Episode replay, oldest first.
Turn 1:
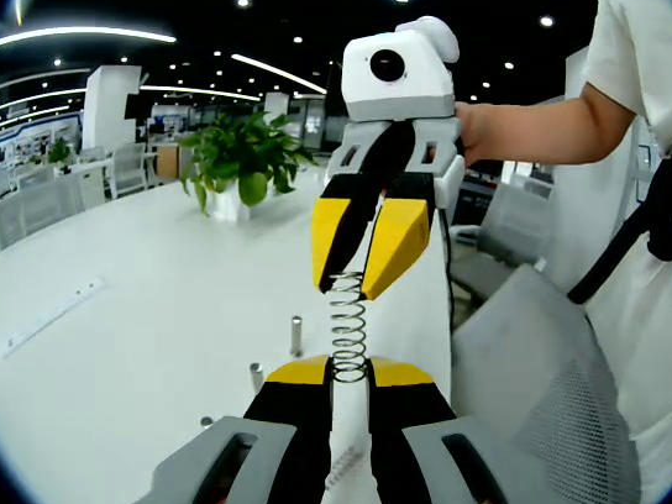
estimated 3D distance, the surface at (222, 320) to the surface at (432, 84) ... 0.37 meters.
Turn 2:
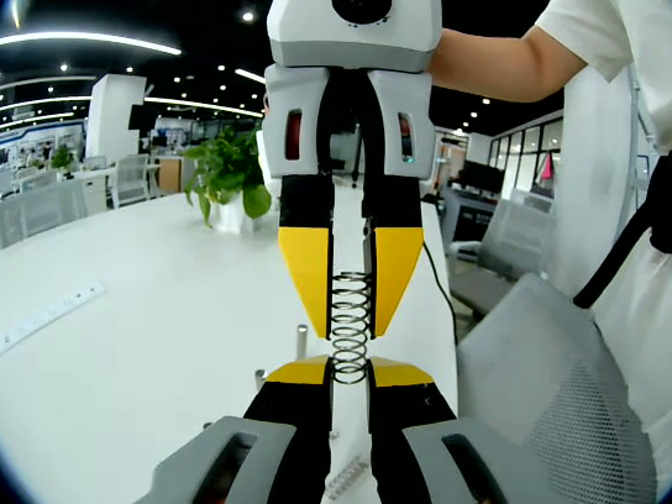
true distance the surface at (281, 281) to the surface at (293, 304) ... 0.08 meters.
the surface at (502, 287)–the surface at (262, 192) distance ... 1.40 meters.
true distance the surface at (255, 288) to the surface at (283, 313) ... 0.09 meters.
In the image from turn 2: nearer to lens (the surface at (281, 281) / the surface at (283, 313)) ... The surface at (283, 313).
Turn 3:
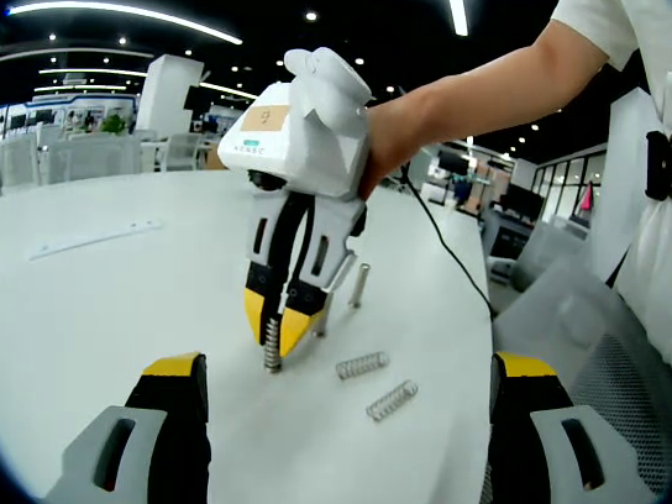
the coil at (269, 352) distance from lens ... 0.20 meters.
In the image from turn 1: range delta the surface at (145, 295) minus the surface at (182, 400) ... 0.14 meters.
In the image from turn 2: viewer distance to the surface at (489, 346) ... 0.29 meters.
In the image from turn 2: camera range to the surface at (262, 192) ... 0.61 meters.
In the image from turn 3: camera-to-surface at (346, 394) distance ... 0.20 meters.
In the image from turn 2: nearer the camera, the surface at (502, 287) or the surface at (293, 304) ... The surface at (293, 304).
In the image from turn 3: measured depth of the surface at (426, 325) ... 0.33 meters.
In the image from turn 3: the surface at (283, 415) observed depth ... 0.17 meters.
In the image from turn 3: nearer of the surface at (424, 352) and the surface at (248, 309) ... The surface at (248, 309).
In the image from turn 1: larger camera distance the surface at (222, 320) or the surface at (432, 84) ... The surface at (222, 320).
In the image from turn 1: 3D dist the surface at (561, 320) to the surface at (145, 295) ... 0.58 meters.
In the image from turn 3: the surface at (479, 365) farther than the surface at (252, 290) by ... 0.07 meters.
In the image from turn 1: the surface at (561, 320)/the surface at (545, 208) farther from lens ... The surface at (545, 208).
